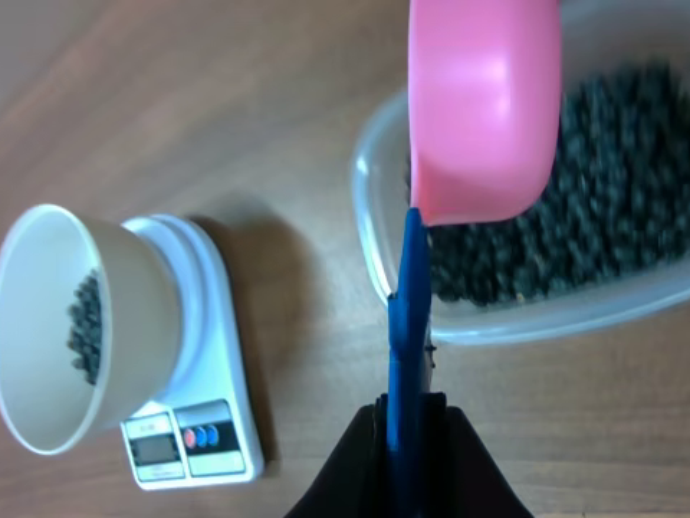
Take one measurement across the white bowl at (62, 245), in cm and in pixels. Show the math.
Real size ≈ 13.6 cm
Edges: (84, 217), (84, 438)
Size in the image = 438 − 217 = 221 px
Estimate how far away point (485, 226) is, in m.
0.23
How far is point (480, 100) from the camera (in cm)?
10.8
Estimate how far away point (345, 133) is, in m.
0.32
